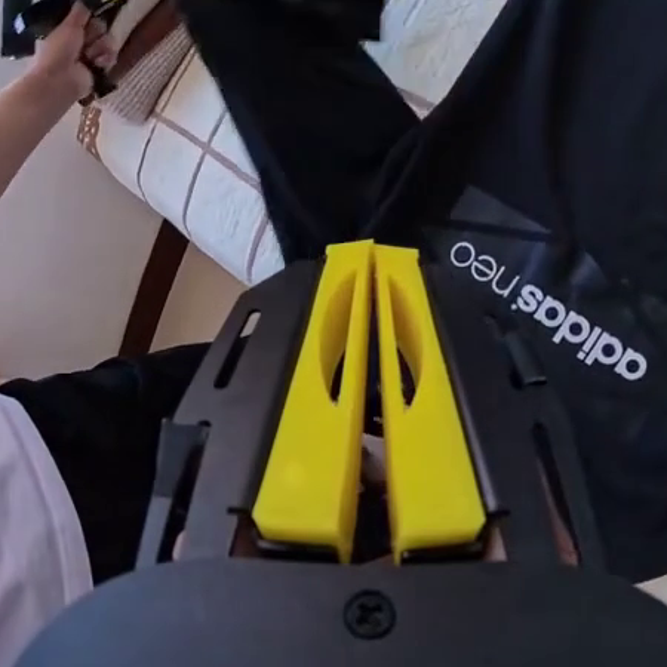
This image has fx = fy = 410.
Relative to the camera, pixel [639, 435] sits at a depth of 21 cm.
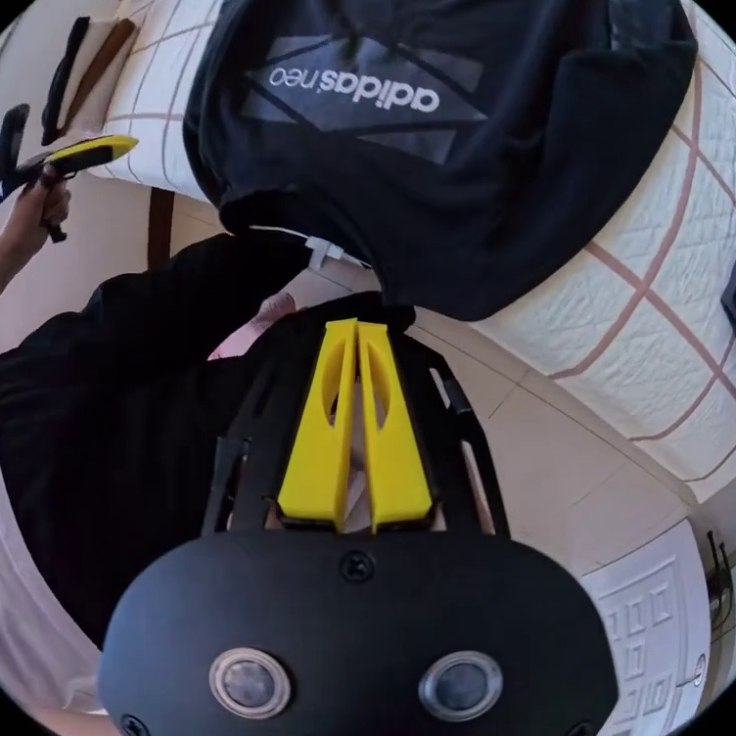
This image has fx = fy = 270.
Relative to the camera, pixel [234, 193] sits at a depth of 21 cm.
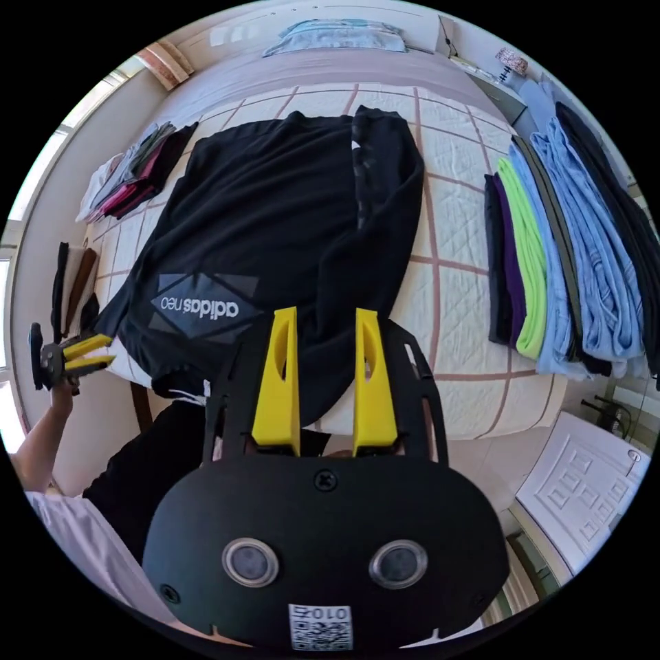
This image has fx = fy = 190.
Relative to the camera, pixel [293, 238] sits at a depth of 19 cm.
